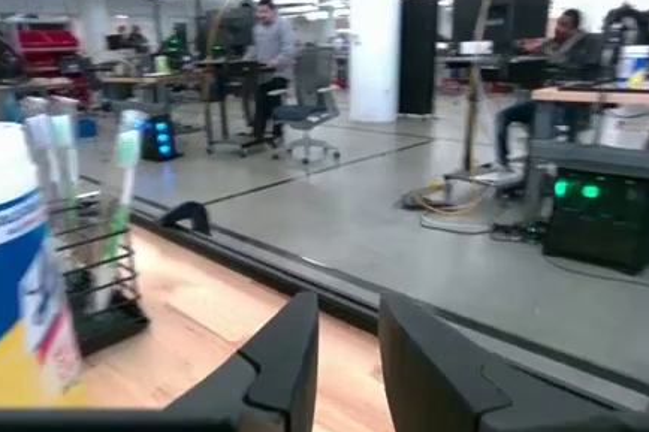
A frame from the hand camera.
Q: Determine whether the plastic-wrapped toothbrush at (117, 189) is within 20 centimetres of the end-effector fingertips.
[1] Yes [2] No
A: 2
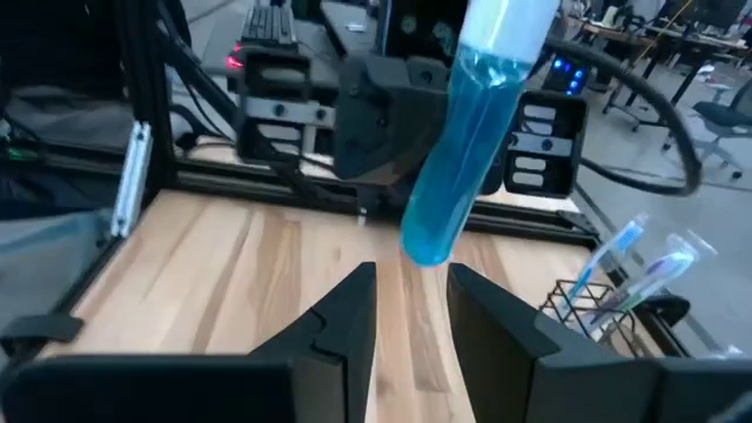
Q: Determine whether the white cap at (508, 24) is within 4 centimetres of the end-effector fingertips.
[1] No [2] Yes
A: 1
